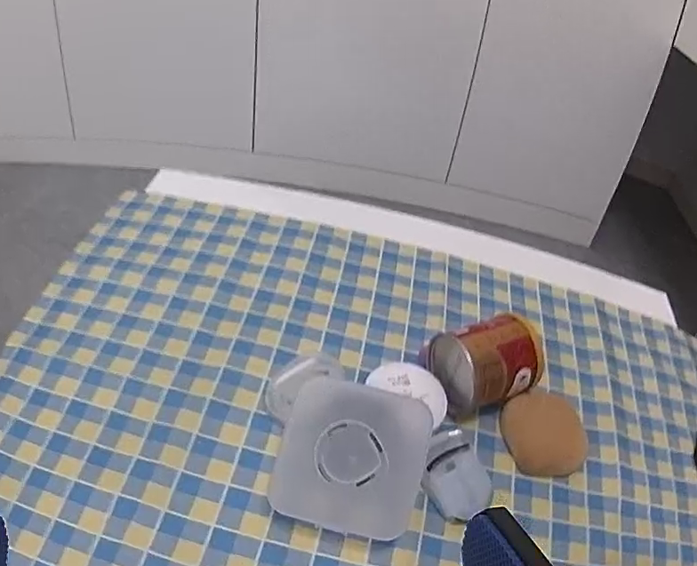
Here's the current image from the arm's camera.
what depth is the spot at pixel (158, 120) at
Answer in centimetres. Round it. Format: JSON
=> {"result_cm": 120}
what depth is the spot at pixel (467, 240) at
Answer in centimetres. Round it. Format: JSON
=> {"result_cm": 50}
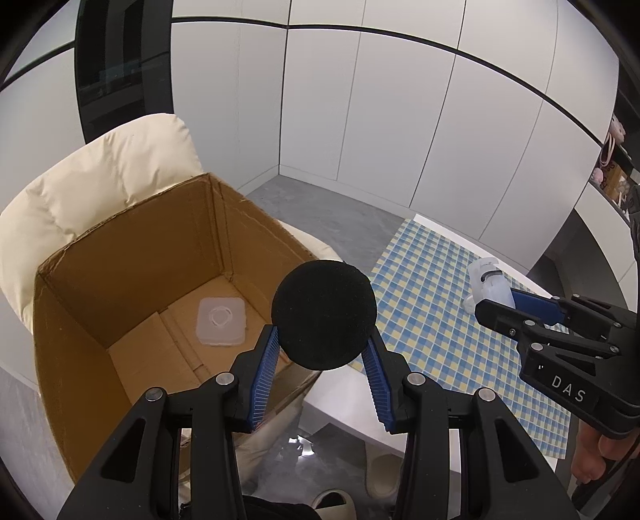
what depth is the spot at pixel (302, 225) at
Answer in centimetres. Round it. Format: JSON
=> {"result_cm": 127}
what depth is the spot at pixel (285, 66) at
Answer in centimetres. Round it. Format: JSON
=> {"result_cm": 105}
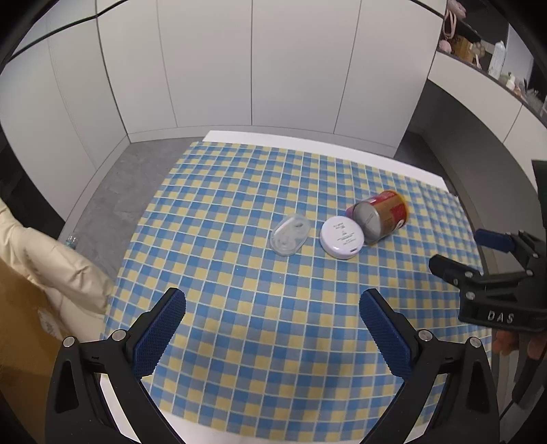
what depth is the spot at pixel (277, 386) at
Answer in centimetres. Round it. Format: JSON
=> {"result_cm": 17}
what depth is the spot at pixel (308, 359) at
Answer in centimetres. Round it. Format: JSON
=> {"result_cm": 18}
